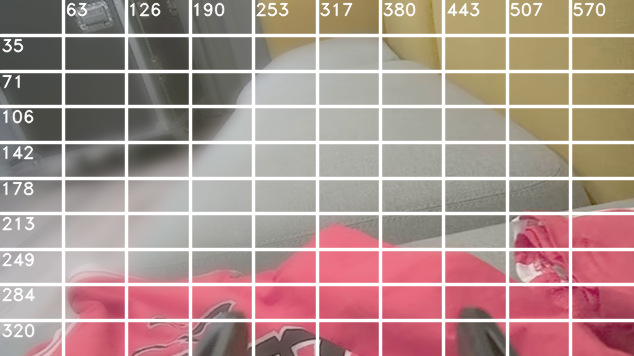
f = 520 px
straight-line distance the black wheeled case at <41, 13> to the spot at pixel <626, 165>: 2.53 meters
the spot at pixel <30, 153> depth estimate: 2.62 meters
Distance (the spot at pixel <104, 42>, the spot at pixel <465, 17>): 1.85 meters
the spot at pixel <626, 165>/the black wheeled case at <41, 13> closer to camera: the spot at pixel <626, 165>
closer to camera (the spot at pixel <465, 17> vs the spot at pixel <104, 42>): the spot at pixel <465, 17>
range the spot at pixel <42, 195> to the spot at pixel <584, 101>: 2.62 meters
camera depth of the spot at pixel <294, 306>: 0.31 meters
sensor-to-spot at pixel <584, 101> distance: 0.60 meters
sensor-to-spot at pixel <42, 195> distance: 2.63 meters
